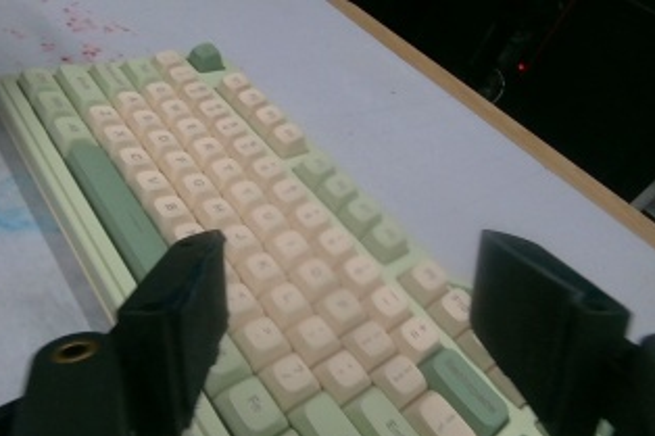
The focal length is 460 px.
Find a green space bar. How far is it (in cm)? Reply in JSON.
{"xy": [138, 243], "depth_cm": 18.8}
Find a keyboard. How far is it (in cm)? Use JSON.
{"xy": [361, 405], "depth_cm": 16.4}
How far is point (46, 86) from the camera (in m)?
0.241
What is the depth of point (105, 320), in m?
0.191
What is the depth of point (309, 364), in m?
0.175
